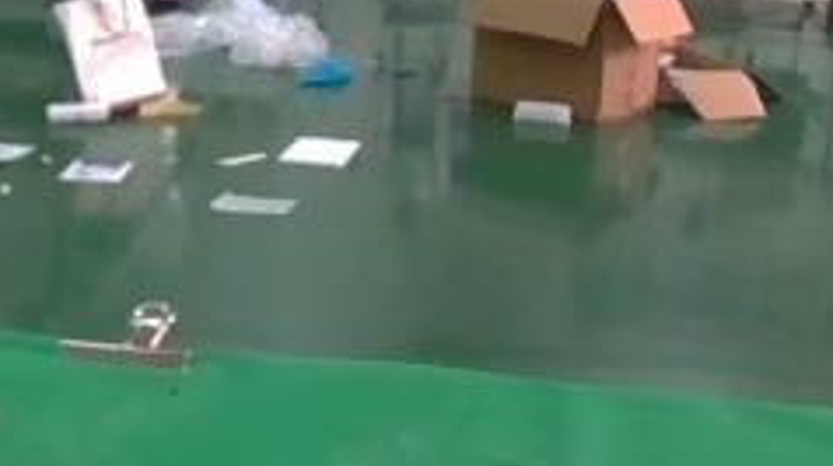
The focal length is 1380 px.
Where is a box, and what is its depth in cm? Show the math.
Position in the image: (579, 50)
Opposite edges: (473, 39), (661, 59)
Size in pixels = √((661 − 473)² + (59 − 39)²) = 189 px
Real size ≈ 57.5 cm
Depth = focal length × real size / size in pixels = 1380 × 57.5 / 189 = 419.8 cm
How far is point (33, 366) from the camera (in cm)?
74.5
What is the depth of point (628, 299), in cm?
293.1
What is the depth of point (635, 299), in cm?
293.2
